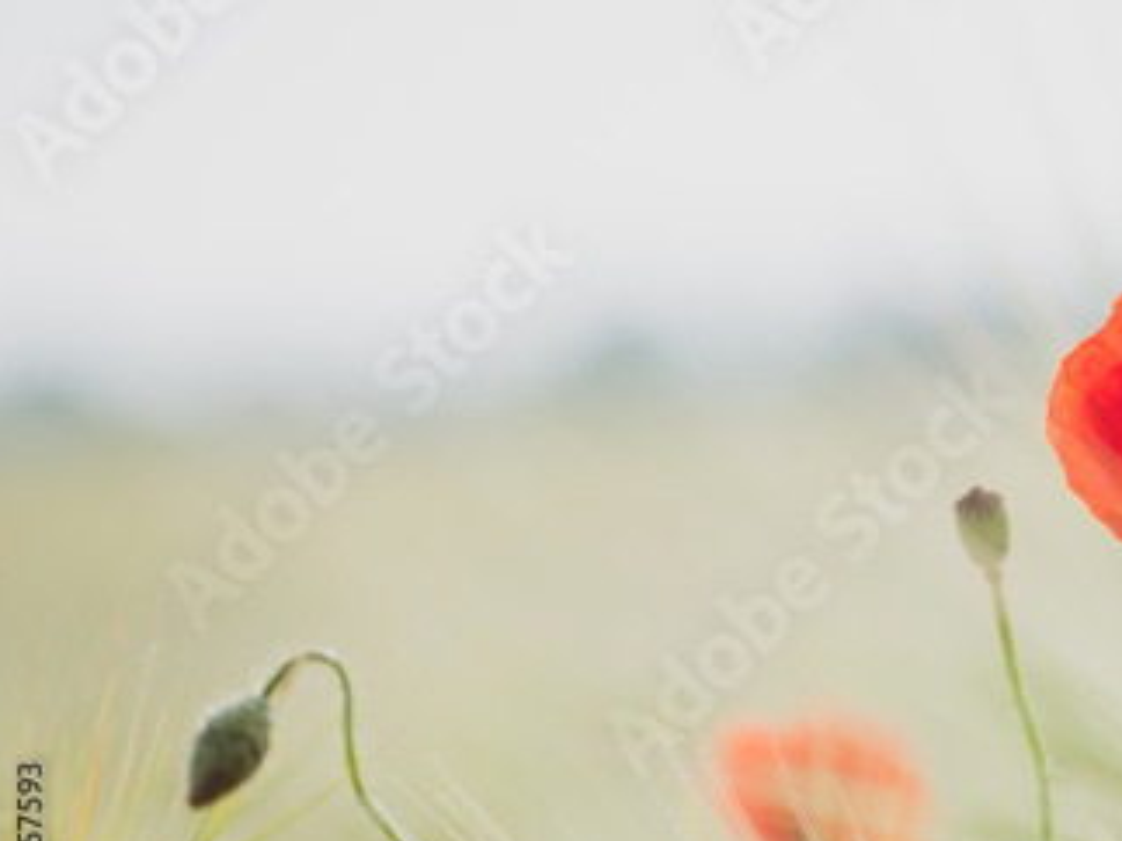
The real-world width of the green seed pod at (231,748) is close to 1.0 cm.
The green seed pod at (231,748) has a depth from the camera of 39.9 cm.
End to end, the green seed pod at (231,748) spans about 2.1 cm.
